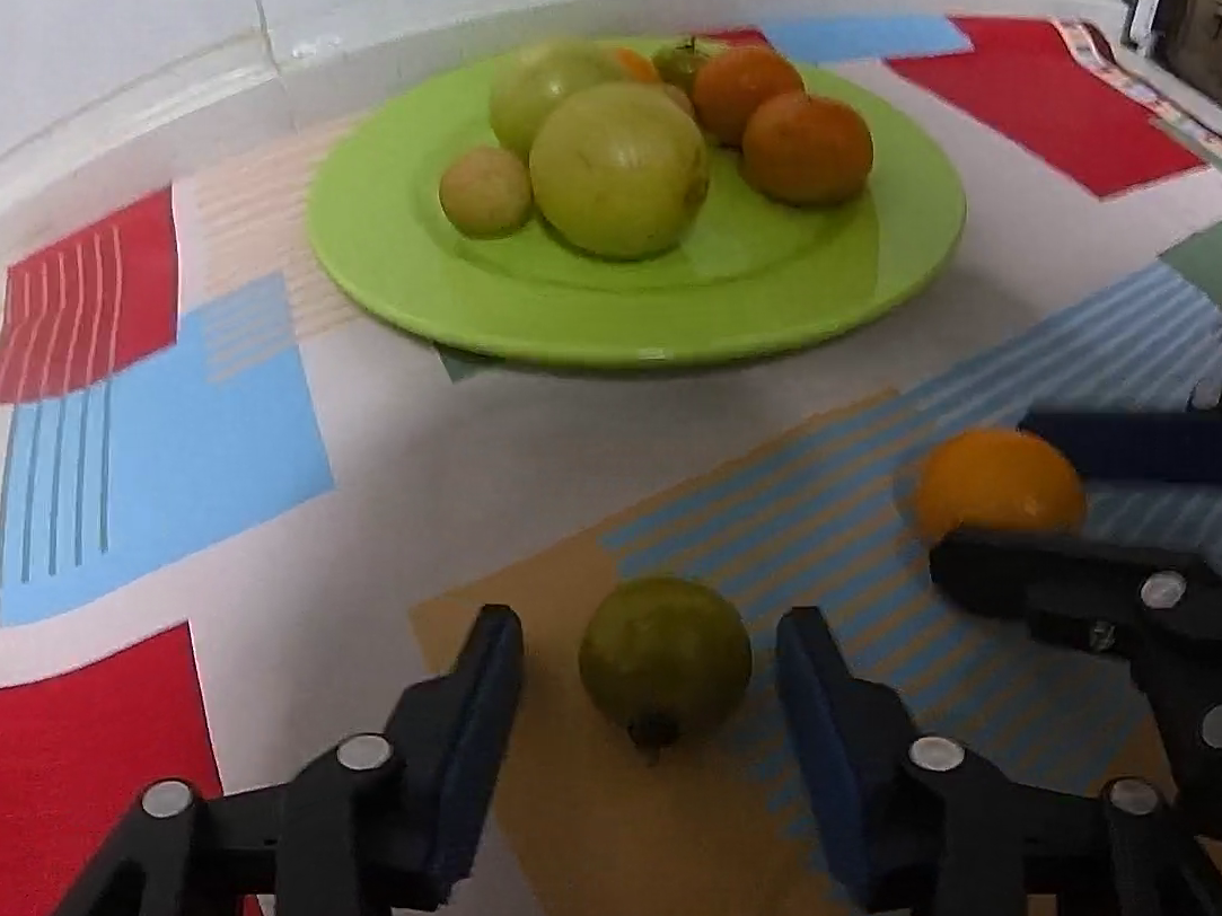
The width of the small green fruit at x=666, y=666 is 0.028 meters.
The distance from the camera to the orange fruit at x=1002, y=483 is 0.116 meters.
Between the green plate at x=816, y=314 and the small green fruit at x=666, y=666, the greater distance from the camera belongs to the green plate.
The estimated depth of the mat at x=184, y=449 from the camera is 0.156 meters.
